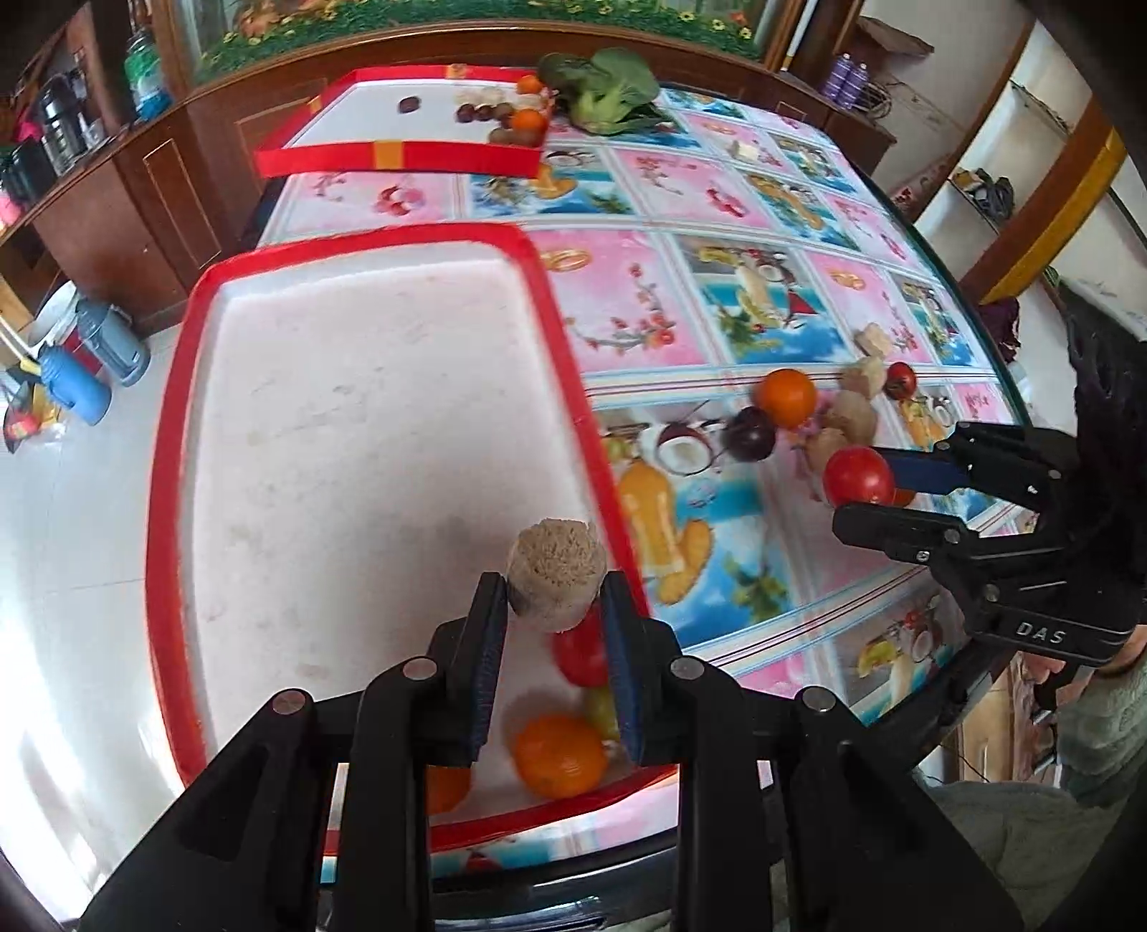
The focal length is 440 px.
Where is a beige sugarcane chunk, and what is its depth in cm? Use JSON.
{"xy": [555, 569], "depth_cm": 10.9}
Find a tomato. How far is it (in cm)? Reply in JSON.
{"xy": [579, 649], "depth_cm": 15.4}
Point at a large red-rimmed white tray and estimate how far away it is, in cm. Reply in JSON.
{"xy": [358, 401], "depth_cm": 20.1}
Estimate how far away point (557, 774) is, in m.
0.130
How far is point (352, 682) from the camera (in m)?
0.152
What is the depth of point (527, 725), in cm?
14.2
